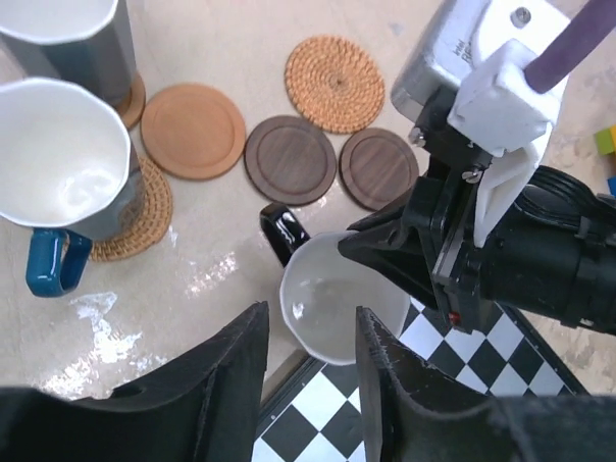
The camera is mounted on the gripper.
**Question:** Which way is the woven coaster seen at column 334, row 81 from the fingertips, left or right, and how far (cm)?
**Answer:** 1.2 cm to the right

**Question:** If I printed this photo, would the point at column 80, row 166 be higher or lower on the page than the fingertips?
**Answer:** higher

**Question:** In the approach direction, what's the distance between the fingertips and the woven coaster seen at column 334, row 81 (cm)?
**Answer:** 32.0 cm

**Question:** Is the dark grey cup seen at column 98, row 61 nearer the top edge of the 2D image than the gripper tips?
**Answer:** yes

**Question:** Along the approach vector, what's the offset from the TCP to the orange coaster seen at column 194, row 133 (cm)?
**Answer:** 23.3 cm

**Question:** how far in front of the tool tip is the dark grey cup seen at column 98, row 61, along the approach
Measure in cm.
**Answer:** 17.9 cm

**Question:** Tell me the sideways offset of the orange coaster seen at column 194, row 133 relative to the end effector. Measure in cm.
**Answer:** 11.4 cm to the left

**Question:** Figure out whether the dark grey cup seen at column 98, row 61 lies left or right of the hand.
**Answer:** left

